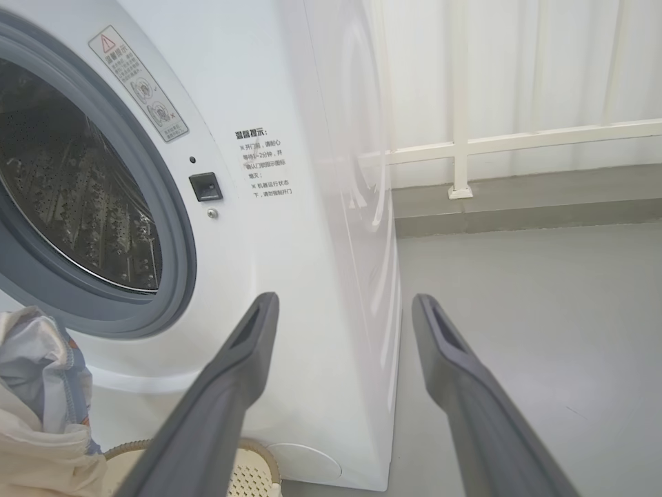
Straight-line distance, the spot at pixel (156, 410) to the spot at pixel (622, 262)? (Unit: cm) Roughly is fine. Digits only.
97

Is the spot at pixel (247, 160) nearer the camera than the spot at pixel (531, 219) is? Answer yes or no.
Yes

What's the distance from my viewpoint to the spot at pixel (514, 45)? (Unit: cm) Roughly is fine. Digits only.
83

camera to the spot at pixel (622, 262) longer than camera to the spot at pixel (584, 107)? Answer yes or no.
No

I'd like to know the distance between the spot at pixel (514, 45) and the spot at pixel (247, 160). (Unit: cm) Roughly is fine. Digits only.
92

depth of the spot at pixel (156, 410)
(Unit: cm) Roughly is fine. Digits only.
43

